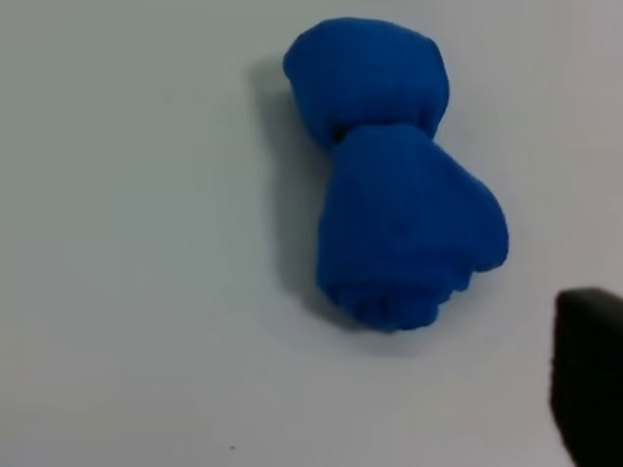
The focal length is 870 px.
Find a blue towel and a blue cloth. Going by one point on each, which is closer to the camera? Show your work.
Blue towel: at (412, 224), depth ≈ 36.4 cm
Blue cloth: at (357, 72), depth ≈ 41.6 cm
Comparison: 36.4 < 41.6
Closer to the camera: blue towel
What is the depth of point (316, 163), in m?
0.452
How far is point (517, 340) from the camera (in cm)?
38.4
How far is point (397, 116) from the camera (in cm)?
41.2
